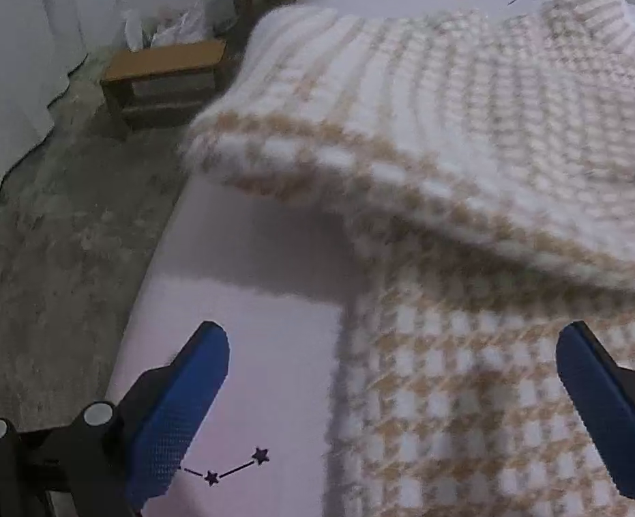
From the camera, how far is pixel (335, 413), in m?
Approximately 0.127m
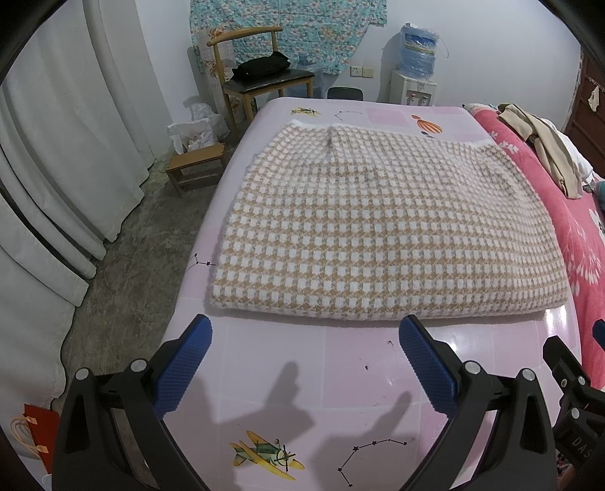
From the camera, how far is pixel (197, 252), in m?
Approximately 0.273m
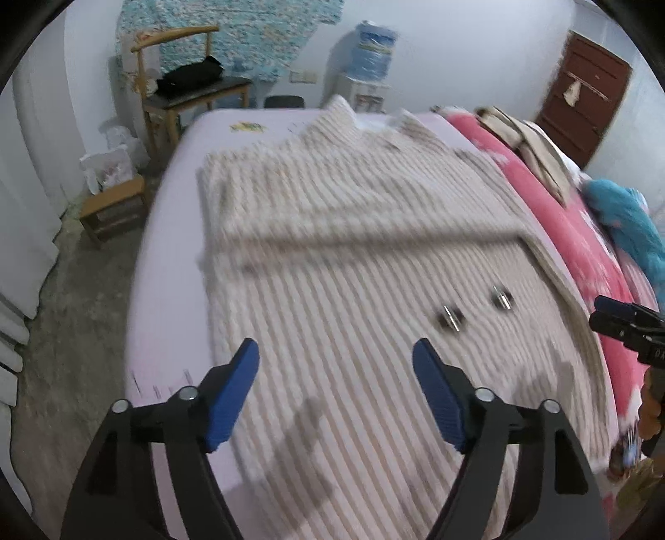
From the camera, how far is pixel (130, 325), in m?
Approximately 0.167m
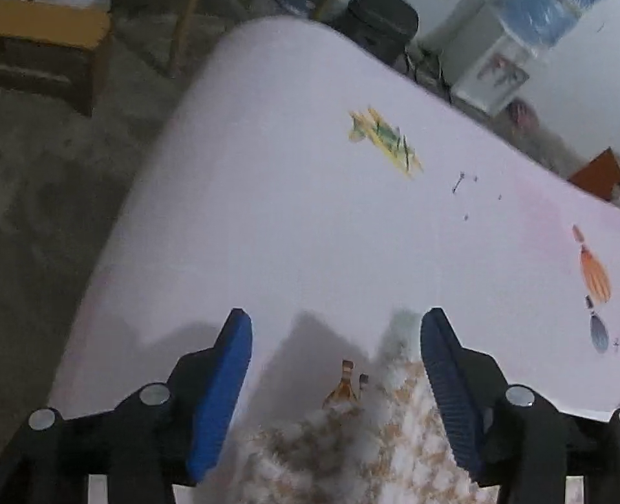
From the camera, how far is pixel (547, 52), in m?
Approximately 1.163m
